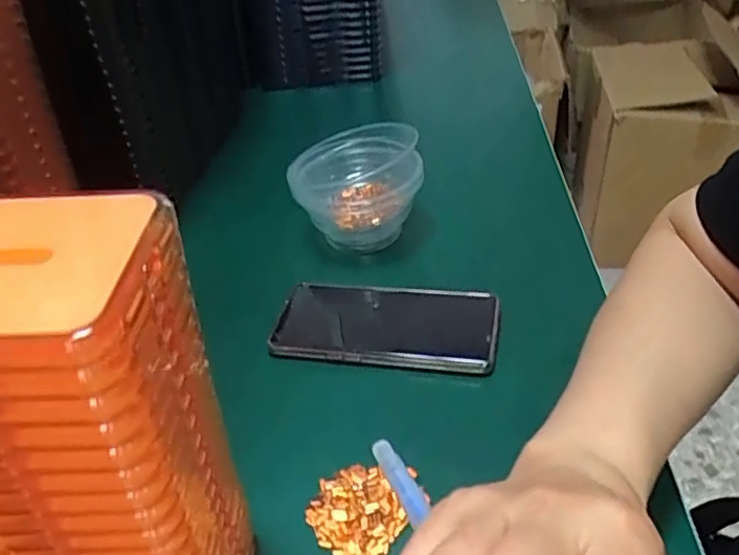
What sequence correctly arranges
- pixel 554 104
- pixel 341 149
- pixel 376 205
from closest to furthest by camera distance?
pixel 376 205 < pixel 341 149 < pixel 554 104

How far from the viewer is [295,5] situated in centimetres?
95.7

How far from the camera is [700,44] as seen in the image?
7.432 feet

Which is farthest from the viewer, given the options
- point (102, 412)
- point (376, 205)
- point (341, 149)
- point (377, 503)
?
point (341, 149)

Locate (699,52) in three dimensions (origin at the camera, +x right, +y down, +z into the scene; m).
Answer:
(1.121, -0.762, 2.214)

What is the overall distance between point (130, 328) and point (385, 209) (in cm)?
37.6

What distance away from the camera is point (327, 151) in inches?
23.95

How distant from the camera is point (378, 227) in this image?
0.57m

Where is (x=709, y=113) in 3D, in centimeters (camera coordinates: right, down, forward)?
(88.9, -42.9, 170.7)

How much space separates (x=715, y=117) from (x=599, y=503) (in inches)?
69.59

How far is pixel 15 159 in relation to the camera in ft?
1.41

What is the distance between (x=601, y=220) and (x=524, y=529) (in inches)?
69.96

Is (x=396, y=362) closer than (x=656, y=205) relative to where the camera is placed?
Yes

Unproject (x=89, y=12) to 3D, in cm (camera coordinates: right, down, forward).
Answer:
(-20.4, -19.3, 47.4)

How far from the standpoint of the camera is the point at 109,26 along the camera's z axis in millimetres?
507

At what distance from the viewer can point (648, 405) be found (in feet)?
0.98

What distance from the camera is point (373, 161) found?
611mm

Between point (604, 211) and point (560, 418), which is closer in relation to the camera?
point (560, 418)

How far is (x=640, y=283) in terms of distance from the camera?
0.38m

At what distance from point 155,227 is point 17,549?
125 millimetres

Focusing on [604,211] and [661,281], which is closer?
[661,281]

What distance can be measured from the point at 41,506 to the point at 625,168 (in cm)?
184.6

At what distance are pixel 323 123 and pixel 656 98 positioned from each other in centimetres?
130.8
